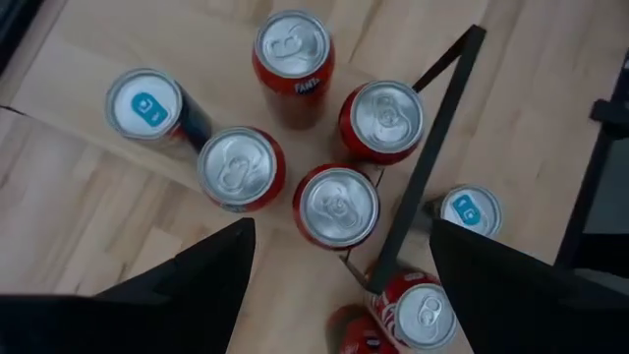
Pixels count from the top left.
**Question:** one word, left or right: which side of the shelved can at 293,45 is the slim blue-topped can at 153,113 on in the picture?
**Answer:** Left.

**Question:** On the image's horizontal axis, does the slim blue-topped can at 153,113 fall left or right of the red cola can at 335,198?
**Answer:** Left.

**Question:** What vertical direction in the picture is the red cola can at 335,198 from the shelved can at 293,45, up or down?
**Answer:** Down.

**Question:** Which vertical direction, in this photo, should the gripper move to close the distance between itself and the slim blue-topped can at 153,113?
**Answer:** Up.

